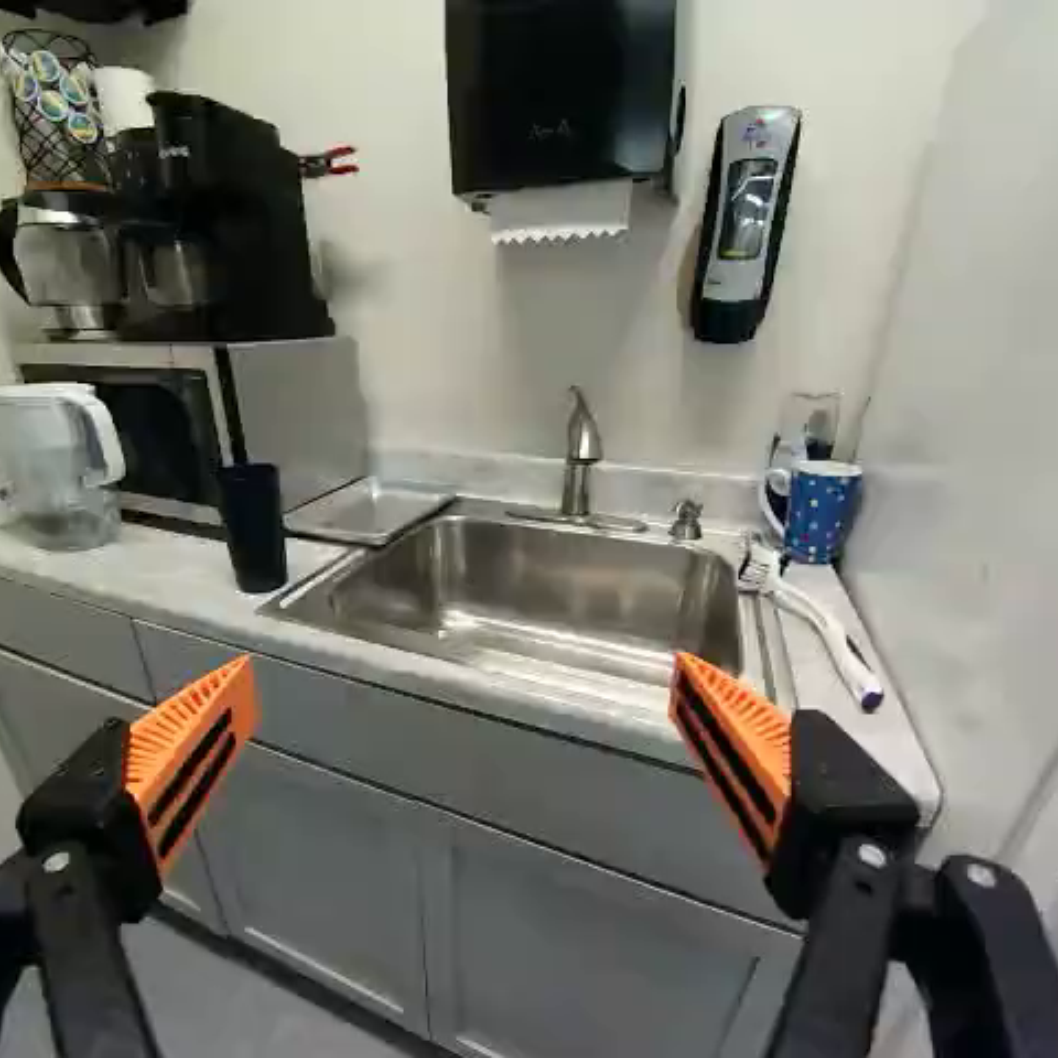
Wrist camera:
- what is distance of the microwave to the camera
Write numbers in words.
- Thirty-seven inches.
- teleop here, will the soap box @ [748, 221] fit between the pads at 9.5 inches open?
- Yes.
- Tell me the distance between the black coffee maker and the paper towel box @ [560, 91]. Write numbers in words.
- Twenty inches.
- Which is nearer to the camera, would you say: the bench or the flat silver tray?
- The bench.
